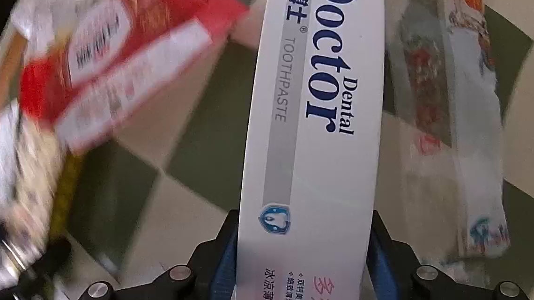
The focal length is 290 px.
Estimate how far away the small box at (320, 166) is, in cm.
9.7
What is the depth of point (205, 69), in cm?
14.1
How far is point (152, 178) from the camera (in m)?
0.14
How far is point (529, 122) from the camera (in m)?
0.12
